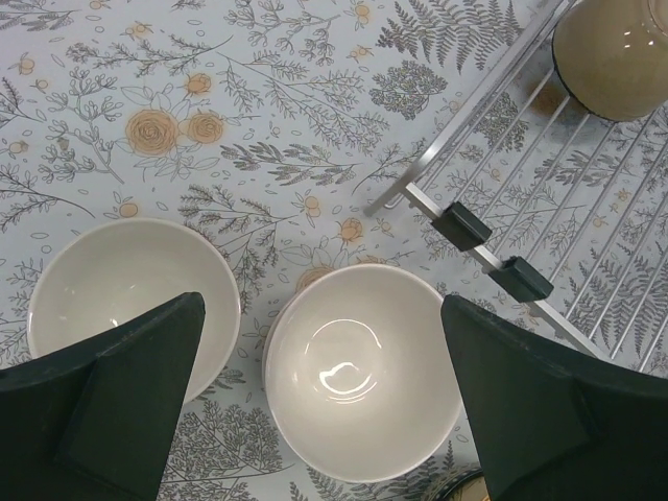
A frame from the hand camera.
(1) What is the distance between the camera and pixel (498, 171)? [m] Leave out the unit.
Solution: 0.365
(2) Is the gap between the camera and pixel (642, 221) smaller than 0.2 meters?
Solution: no
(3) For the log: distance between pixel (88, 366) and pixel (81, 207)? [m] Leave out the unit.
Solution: 0.262
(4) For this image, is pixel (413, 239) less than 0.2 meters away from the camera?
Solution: no
